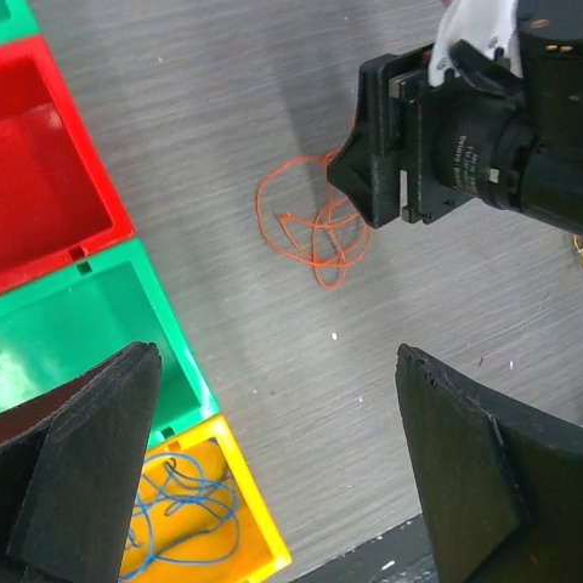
Question: How far should the end effector advance along its axis to be level with the green bin at (10,349)?
Answer: 0.104 metres

Question: Horizontal alignment with the yellow bin at (253,543) requires moving which way, left or right?
Answer: left

Question: The green bin at (10,349) on the left side of the tool? Yes or no?
Answer: yes

